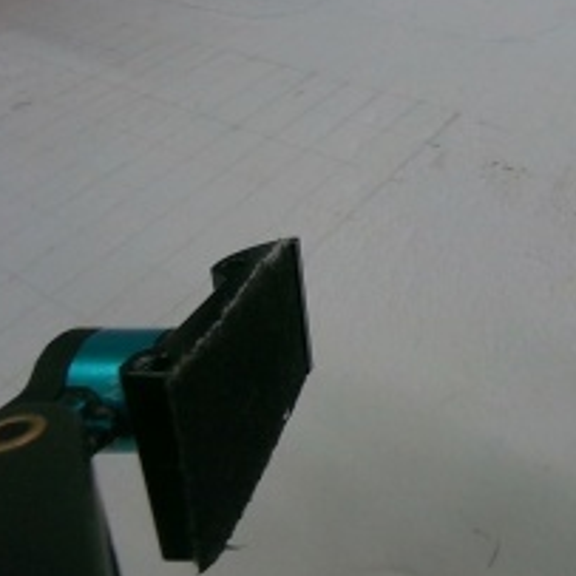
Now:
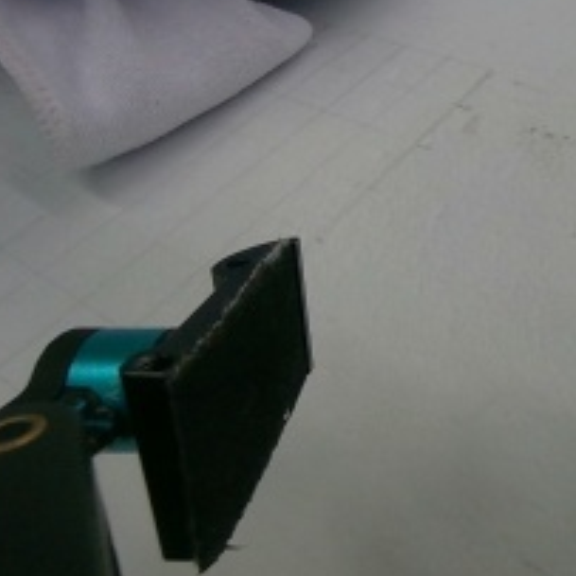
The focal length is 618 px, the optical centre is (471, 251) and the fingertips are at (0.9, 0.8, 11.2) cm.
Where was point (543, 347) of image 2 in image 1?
[498, 351]
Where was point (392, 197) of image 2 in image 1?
[367, 224]
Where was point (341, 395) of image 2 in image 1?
[322, 398]
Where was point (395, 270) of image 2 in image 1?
[369, 288]
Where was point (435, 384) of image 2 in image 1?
[404, 386]
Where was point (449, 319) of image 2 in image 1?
[416, 329]
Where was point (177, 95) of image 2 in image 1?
[174, 136]
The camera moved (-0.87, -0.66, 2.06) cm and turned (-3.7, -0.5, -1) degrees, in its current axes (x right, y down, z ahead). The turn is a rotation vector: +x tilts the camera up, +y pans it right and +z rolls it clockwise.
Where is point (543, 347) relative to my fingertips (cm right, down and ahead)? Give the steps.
In image 1: (498, 351)
Lens distortion: small
Corrected for the turn = (498, 351) rotated by (3.7, 0.5, 1) degrees = (502, 311)
Disparity in x = 502 − 543 = -41 px
Pixels from centre = 502 − 471 = 31 px
Depth = (focal length × move right − pixels from centre × move ahead) ÷ disparity = (618 × (-0.87) − 31 × 2.06) ÷ (-41) = (-537.66 − 63.86) ÷ (-41) = -601.52 ÷ (-41) = 14.7 cm
Right of the camera = (x − centre x) × depth ÷ focal length = (543 − 471) × 14.7 ÷ 618 = 1.7 cm
Down from the camera = (y − centre y) × depth ÷ focal length = (347 − 251) × 14.7 ÷ 618 = 2.3 cm
Offset = (right, down, depth) − fingertips = (1.7, 2.3, 14.7) − (0.9, 0.8, 11.2) = (0.8, 1.5, 3.5) cm
Between the fingers? no
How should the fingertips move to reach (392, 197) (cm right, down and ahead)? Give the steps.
In image 1: (367, 224)
Lens distortion: small
Corrected for the turn = (367, 224) rotated by (3.7, 0.5, 1) degrees = (373, 182)
Disparity in x = 373 − 392 = -19 px
Pixels from centre = 373 − 471 = -98 px
Depth = (focal length × move right − pixels from centre × move ahead) ÷ disparity = (618 × (-0.87) − (-98) × 2.06) ÷ (-19) = (-537.66 − (-201.88)) ÷ (-19) = -335.78 ÷ (-19) = 17.7 cm
Right of the camera = (x − centre x) × depth ÷ focal length = (392 − 471) × 17.7 ÷ 618 = -2.3 cm
Down from the camera = (y − centre y) × depth ÷ focal length = (197 − 251) × 17.7 ÷ 618 = -1.5 cm
Offset = (right, down, depth) − fingertips = (-2.3, -1.5, 17.7) − (0.9, 0.8, 11.2) = (-3.2, -2.3, 6.5) cm
Between the fingers? no
